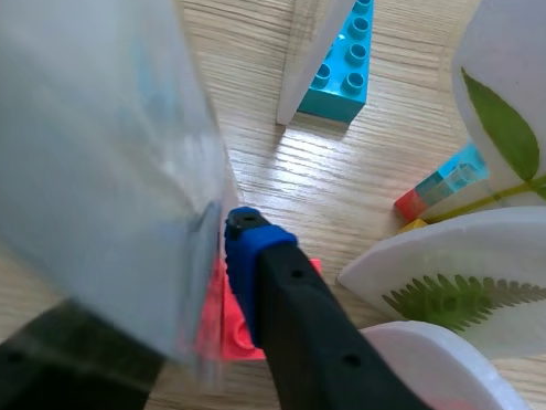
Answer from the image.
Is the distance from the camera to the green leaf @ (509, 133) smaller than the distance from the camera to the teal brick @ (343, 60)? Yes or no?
yes
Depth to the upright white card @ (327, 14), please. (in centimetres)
Around 13.8 centimetres.
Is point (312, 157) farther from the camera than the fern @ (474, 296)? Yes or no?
yes
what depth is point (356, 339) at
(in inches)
2.8 inches or so.
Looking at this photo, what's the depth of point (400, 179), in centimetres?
Looks like 21.8 centimetres.
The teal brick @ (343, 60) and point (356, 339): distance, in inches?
They're about 6.3 inches apart.
